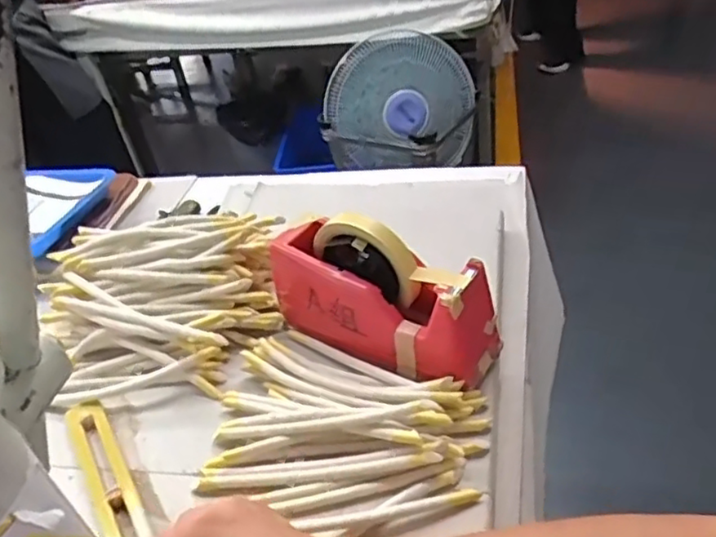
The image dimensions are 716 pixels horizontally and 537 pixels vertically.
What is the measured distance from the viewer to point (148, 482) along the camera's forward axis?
19.98 inches

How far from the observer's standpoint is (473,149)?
6.188 ft

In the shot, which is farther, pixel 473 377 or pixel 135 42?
pixel 135 42

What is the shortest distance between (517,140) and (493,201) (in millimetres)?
1291

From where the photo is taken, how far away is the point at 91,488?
51.3 centimetres

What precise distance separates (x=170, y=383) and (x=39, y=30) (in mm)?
1543

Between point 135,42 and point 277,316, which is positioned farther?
point 135,42

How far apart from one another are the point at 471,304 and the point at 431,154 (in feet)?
3.828

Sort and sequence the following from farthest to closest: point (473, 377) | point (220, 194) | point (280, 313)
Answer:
point (220, 194) → point (280, 313) → point (473, 377)

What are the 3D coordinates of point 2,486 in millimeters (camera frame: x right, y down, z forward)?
(-116, 72, 217)

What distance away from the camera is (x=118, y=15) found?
1799 mm

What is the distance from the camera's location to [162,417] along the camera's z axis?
55.9 centimetres

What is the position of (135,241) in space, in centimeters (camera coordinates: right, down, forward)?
(-21.8, -2.6, 65.7)

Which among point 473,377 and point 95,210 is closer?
point 473,377

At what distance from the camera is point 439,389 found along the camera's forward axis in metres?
0.490

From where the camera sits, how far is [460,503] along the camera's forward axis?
445 millimetres

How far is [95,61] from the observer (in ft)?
6.225

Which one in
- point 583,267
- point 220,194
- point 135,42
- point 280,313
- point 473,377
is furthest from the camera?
point 135,42

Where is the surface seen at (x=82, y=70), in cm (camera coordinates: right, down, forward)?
(-76.3, -54.7, 187.8)

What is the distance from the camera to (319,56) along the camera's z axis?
8.961 feet

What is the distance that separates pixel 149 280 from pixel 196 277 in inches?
1.85

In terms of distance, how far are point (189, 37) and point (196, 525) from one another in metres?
1.717

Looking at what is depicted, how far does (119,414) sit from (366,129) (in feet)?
4.075
